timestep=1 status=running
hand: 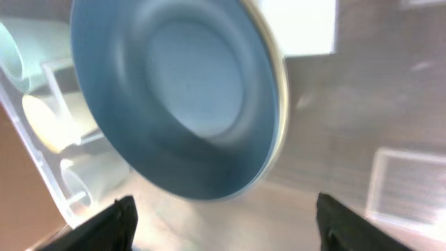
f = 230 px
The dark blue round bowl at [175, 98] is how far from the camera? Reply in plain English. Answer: 0.246 m or so.
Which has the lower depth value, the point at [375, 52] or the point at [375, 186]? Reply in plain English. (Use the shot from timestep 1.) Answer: The nearer one is the point at [375, 52].
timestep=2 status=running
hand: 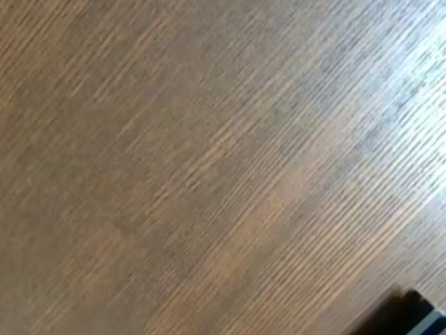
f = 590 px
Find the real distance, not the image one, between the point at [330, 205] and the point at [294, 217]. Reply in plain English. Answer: Roughly 0.019 m in a straight line.
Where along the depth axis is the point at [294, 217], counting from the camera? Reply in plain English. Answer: It's roughly 0.300 m from the lens.
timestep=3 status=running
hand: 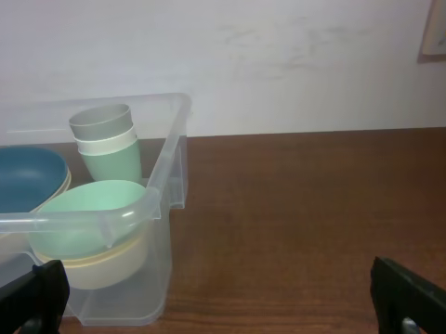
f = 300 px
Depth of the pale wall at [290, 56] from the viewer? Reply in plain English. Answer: Around 0.550 m.
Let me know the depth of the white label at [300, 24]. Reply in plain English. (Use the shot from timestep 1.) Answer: Approximately 0.174 m.
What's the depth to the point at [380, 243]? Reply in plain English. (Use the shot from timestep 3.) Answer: Roughly 0.338 m.
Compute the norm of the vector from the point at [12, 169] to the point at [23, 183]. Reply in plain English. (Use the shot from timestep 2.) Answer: Roughly 0.008 m.
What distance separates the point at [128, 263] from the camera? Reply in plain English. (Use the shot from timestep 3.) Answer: Looks like 0.233 m.
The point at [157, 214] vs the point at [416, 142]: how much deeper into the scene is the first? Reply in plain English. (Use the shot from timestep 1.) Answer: Approximately 0.269 m.
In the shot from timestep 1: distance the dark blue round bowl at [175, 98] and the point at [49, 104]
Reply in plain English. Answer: It comes to 0.189 m.
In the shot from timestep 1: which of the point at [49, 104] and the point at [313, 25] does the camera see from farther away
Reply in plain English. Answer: The point at [49, 104] is the farther one.
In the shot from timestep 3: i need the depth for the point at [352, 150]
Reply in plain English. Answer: Its depth is about 0.535 m.
